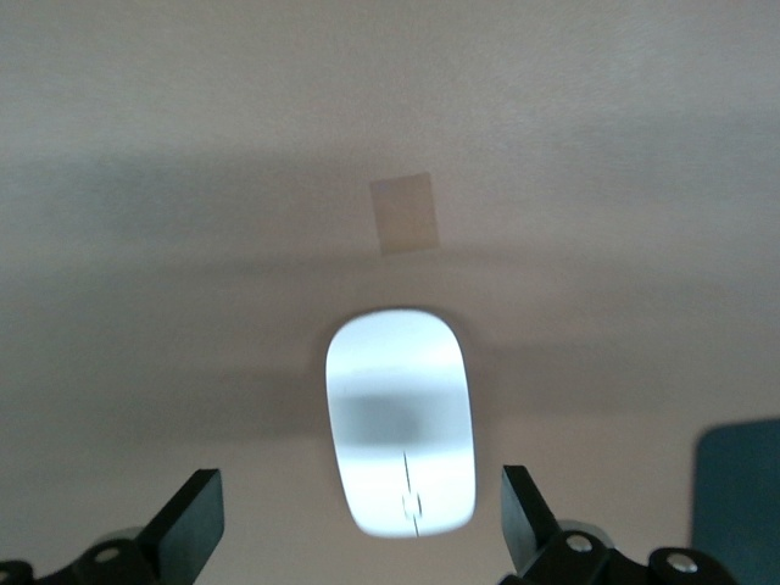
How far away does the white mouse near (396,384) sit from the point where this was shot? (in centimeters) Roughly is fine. 20
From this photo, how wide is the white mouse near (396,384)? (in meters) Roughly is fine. 0.06
